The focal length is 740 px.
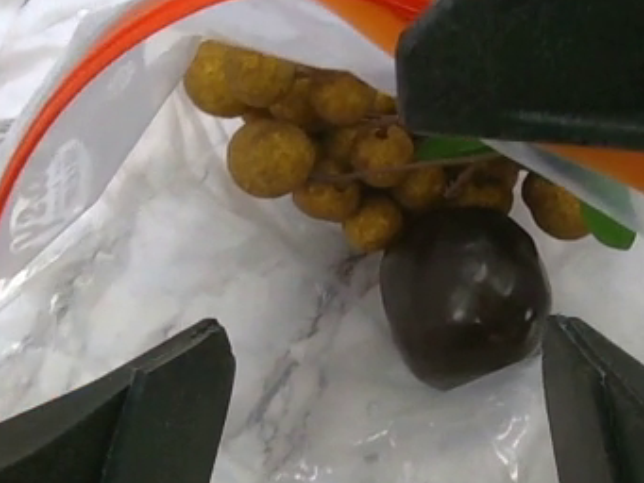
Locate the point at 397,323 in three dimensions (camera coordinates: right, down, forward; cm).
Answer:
(2.6, 2.8, 25.3)

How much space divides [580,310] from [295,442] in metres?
0.129

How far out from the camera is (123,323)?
301 millimetres

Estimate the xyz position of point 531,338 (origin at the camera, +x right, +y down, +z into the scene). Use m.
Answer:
(0.071, 0.033, 0.244)

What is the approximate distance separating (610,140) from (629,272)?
253 mm

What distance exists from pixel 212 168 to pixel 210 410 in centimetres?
21.6

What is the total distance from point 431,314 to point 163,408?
5.53 inches

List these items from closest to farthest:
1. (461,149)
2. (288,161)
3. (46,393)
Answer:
(288,161) < (461,149) < (46,393)

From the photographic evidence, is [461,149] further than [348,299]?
No

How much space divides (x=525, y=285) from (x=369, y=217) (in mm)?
58

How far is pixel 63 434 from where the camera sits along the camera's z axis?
91 mm

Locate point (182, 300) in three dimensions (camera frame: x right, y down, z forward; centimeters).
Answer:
(-5.5, 2.4, 30.7)

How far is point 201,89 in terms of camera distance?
0.770 feet

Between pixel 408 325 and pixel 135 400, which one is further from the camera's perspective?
pixel 408 325

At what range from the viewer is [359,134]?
240 millimetres

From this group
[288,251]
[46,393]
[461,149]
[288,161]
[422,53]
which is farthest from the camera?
[288,251]

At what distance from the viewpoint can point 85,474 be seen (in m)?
0.088

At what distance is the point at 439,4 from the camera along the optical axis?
3.21 inches

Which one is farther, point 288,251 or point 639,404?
point 288,251

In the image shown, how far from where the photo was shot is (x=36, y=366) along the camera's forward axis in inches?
11.54

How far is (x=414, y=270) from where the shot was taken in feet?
0.812

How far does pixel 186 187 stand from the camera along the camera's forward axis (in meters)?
0.335
